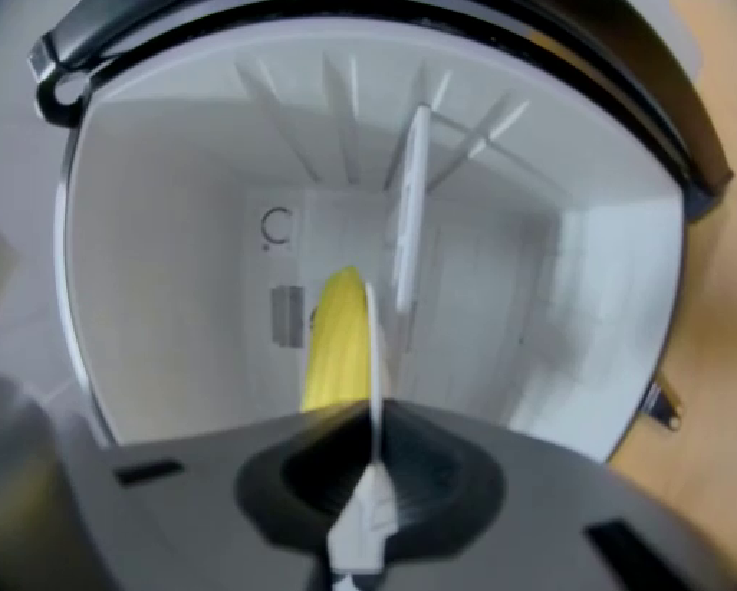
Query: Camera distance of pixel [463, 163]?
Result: Roughly 0.136 m.
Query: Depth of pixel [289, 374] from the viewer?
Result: That's 0.289 m.
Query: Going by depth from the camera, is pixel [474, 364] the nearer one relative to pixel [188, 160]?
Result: no
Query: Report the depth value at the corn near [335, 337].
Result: The camera is 0.131 m from the corn near [335, 337].
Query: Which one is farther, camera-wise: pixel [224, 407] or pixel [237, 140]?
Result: The more distant is pixel [224, 407].
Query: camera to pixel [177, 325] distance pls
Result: About 0.149 m from the camera.
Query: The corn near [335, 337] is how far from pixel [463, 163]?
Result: It comes to 0.152 m.
